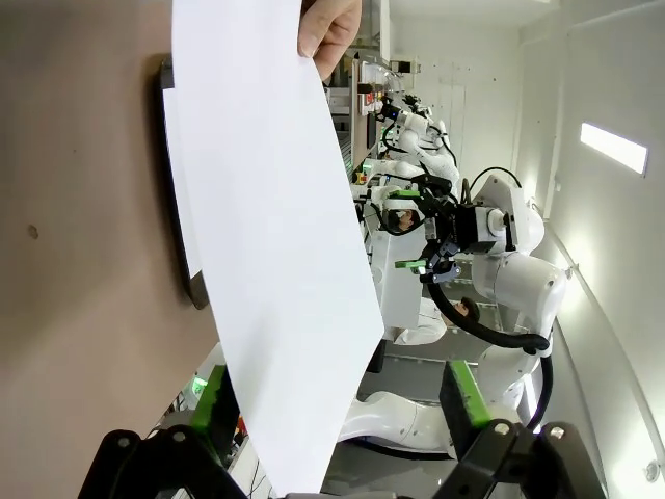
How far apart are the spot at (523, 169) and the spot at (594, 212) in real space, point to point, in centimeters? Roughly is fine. 215 centimeters
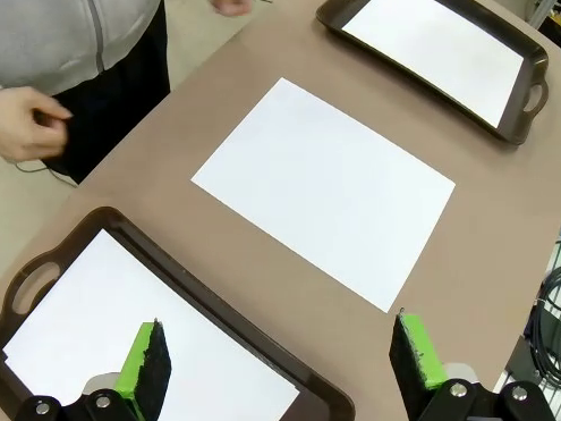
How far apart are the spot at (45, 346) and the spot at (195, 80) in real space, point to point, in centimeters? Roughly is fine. 43 centimeters
